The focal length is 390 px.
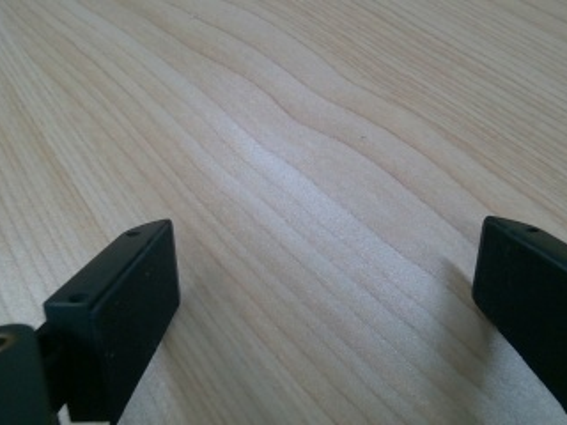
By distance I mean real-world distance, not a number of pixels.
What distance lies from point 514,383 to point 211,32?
0.15 m

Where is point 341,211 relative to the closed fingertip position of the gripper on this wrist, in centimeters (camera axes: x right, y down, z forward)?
(0.5, -0.7, 0.2)

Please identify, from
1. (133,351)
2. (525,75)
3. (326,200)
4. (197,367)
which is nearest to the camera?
(133,351)

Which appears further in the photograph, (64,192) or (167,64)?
(167,64)

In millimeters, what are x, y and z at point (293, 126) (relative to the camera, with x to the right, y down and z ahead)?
(3, -29, 130)

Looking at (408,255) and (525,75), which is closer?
(408,255)

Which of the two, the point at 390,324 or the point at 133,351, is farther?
the point at 390,324

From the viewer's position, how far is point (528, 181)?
0.12m

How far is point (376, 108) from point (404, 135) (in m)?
0.01

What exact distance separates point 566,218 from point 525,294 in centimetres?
5.9

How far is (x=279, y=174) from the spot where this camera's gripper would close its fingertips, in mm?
24

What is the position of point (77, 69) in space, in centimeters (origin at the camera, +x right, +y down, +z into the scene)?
(-7.7, -5.3, 14.5)

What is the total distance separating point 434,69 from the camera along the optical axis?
0.14 metres

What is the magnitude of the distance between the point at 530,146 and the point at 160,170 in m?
0.12

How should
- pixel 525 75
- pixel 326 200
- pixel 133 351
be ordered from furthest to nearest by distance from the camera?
pixel 525 75, pixel 326 200, pixel 133 351

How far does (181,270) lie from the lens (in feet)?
0.35

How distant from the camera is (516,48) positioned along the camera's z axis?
0.484 feet

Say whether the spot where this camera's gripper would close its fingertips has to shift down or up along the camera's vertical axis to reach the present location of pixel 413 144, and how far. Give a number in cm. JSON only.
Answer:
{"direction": "up", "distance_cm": 2.9}

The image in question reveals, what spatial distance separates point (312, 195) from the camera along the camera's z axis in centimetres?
11.7

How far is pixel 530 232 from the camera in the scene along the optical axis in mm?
73

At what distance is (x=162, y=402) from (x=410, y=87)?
126 mm

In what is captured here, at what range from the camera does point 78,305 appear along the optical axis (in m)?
0.06

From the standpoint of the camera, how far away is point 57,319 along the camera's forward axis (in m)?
0.06

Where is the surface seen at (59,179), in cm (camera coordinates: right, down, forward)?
(-6.9, -1.0, 12.1)

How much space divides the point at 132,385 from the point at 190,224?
5.2 cm

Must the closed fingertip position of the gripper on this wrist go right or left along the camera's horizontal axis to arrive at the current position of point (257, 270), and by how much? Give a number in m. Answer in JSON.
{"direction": "left", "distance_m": 0.019}

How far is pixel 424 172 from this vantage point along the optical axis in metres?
0.12
